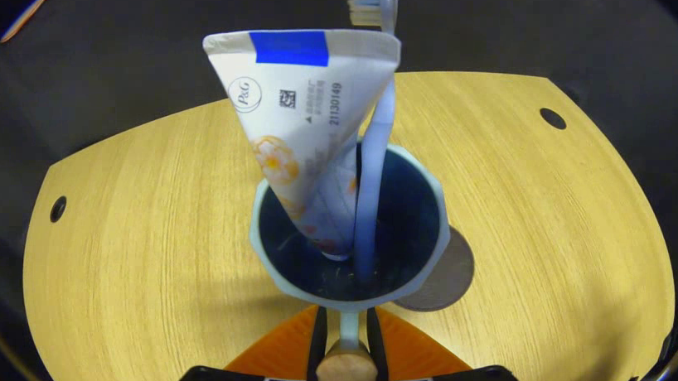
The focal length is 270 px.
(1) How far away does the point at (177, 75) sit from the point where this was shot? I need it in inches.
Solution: I'd estimate 10.5in.
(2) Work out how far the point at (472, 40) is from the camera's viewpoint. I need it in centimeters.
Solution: That's 28.8cm.
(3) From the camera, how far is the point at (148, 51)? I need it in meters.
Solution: About 0.213m from the camera.
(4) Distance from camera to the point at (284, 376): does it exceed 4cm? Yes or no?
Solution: Yes.
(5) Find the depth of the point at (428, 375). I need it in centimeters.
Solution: Looks like 6.4cm.
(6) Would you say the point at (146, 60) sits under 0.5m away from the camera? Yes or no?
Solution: Yes.
